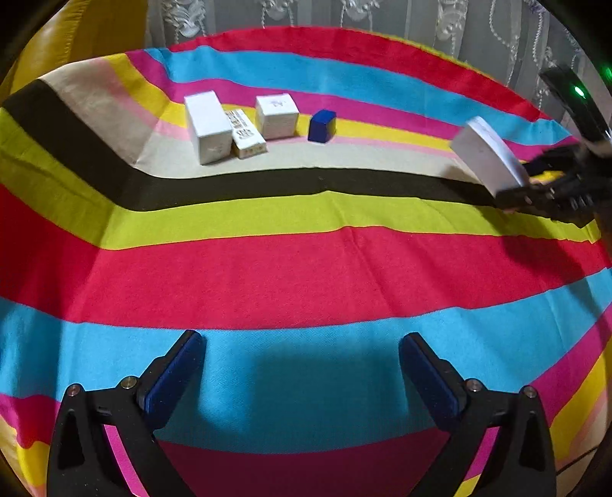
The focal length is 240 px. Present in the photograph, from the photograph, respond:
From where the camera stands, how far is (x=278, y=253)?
5.82 inches

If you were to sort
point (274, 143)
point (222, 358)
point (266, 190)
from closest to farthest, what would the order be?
point (222, 358)
point (266, 190)
point (274, 143)

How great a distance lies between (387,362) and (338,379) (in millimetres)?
27

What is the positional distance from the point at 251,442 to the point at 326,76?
39.6cm

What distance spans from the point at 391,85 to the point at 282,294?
0.352 metres

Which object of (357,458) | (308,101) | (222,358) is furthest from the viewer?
(308,101)

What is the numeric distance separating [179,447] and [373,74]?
448 mm

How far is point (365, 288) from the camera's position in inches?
5.25

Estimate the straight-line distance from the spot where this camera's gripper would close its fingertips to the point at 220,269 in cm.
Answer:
6.0

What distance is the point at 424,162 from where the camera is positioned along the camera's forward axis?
9.17 inches

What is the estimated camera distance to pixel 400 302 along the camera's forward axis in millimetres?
127

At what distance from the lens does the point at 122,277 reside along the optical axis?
0.133 m

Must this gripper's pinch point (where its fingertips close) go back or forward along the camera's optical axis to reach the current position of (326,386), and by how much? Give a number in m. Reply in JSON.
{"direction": "back", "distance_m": 0.029}

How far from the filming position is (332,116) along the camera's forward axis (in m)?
0.236

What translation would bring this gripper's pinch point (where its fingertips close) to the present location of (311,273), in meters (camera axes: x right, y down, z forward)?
(0.006, -0.029, 0.009)

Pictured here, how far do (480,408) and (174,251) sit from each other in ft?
0.610

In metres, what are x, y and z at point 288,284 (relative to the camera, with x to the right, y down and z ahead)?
(-0.008, 0.012, 0.135)

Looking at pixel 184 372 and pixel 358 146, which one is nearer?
pixel 184 372

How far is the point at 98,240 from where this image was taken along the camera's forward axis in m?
0.141

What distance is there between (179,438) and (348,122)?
0.369 m

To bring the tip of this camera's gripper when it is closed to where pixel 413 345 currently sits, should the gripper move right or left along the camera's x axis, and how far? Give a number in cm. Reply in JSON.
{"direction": "right", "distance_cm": 5.1}

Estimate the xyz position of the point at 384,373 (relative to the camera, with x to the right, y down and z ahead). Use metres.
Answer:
(0.041, 0.055, 0.104)

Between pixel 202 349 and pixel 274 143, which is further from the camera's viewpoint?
pixel 274 143

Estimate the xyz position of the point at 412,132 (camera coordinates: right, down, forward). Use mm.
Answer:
(166, -199, 288)

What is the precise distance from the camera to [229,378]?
0.103 m

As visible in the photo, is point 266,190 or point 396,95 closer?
point 266,190

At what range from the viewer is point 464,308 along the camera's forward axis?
0.124 meters
